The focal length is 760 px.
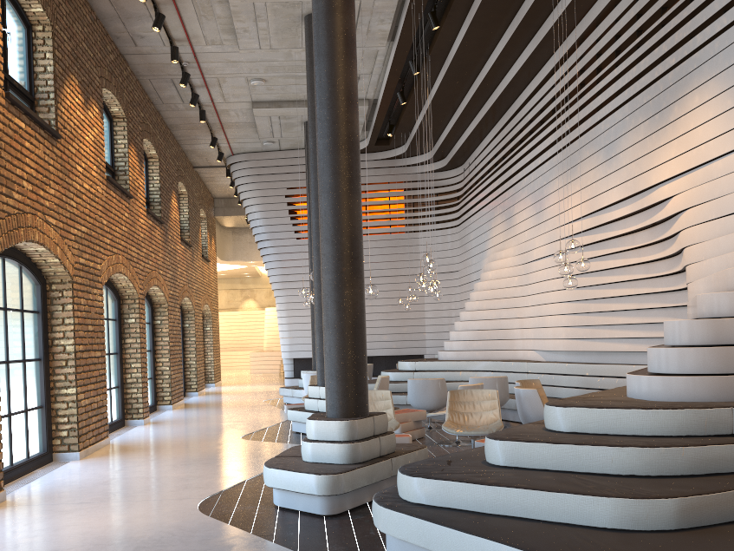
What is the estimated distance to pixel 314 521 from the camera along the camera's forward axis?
5.71m

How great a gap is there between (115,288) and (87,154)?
10.0ft

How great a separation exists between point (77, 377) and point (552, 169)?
7.27 metres

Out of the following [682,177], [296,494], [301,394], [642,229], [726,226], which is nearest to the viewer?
[296,494]

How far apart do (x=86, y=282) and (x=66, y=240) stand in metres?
0.90

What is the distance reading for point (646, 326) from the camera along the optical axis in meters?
9.74

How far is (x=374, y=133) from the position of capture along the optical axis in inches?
691

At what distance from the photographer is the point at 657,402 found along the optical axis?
495 centimetres

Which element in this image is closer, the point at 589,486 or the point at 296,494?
the point at 589,486

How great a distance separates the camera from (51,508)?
6362mm

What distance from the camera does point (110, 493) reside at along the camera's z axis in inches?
274

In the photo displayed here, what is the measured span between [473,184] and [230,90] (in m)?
5.77

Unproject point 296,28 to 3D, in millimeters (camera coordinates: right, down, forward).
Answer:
(-1053, -3650, 11711)

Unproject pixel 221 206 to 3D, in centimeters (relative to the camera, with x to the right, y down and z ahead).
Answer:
(-483, -229, 2546)

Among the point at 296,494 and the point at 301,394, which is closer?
the point at 296,494

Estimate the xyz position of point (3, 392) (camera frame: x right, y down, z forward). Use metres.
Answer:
(-3.83, 1.23, 7.82)

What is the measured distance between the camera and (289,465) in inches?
243

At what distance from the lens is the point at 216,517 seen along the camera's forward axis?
5.89 meters

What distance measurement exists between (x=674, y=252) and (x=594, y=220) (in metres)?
1.86

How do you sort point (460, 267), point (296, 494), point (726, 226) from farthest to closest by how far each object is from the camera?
point (460, 267) → point (726, 226) → point (296, 494)

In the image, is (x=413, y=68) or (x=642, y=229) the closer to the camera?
(x=642, y=229)

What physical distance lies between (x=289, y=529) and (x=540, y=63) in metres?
8.84

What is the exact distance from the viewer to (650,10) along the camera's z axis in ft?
28.1
